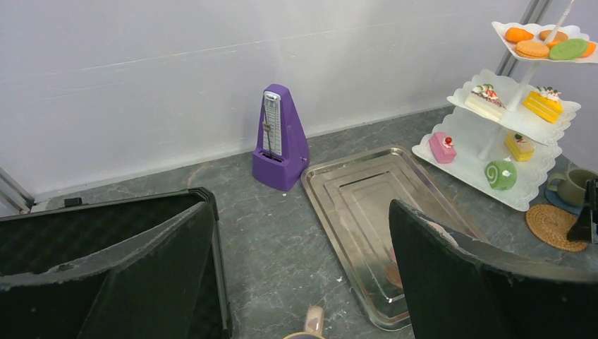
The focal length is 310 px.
how far pixel <374, 50> from pixel <260, 149>
Give it in millimetres. Roughly is fine. Just the number.
Answer: 330
Depth of pixel <437, 62> from the viewer? Give it in millimetres. Roughly is fine. Just the number.
Answer: 744
For my depth test, please say which of pixel <92, 70> and pixel <383, 150> is the farther object.
Answer: pixel <383, 150>
What depth does the camera see pixel <374, 50> at? Give it in millimetres. Roughly is fine. Just the number.
Answer: 664
I'd like the distance from the camera to pixel <116, 253>. Give it in millimetres. Roughly is fine. Just the number.
Answer: 85
what is distance of pixel <260, 149> to the camera
Give it in millimetres. Roughly is fine. Just the number.
Answer: 608
Estimate how far from the lens pixel <132, 309> is. Give it in millimetres. Roughly is fine. Just the number.
Answer: 79
